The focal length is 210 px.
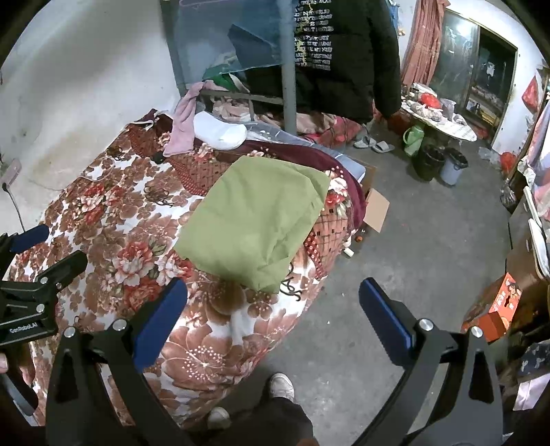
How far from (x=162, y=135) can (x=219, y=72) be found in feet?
1.613

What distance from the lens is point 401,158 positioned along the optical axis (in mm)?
1759

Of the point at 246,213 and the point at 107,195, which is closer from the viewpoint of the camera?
the point at 246,213

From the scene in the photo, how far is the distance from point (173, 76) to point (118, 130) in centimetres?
49.1

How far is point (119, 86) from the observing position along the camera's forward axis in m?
0.761

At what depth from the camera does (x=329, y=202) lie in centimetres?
57.8

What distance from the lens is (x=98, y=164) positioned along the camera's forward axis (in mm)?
847

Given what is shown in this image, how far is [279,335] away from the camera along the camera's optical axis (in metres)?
0.519

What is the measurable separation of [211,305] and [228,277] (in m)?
0.092

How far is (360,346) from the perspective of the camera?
33.08 inches

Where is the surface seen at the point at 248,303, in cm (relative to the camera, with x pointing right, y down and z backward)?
(-6.5, 19.5, -47.0)

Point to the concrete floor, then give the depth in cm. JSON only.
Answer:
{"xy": [420, 247], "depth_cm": 114.8}

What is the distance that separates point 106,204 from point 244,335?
2.820 ft

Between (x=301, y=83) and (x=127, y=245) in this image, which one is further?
(x=301, y=83)

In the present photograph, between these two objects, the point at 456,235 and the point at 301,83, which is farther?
the point at 456,235

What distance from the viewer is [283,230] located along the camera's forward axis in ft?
1.615

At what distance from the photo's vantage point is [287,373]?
790 millimetres

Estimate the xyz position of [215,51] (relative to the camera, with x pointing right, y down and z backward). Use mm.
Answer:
(-413, -1177, -1060)
